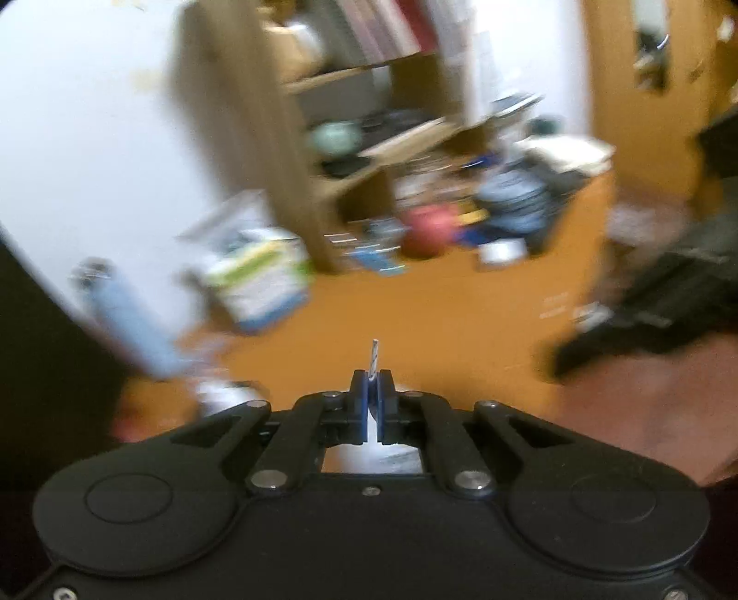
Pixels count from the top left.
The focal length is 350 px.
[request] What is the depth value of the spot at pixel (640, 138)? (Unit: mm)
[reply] The camera is 1581 millimetres from the spot at pixel (640, 138).
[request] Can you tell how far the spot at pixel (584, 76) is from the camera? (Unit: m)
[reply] About 1.471 metres.
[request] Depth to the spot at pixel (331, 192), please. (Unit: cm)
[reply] 47.5 centimetres.
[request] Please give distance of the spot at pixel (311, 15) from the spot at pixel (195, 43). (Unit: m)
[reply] It comes to 0.199 metres.
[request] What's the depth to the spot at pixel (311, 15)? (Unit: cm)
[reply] Close to 35.2 centimetres.
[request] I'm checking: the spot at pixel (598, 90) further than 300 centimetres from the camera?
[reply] No
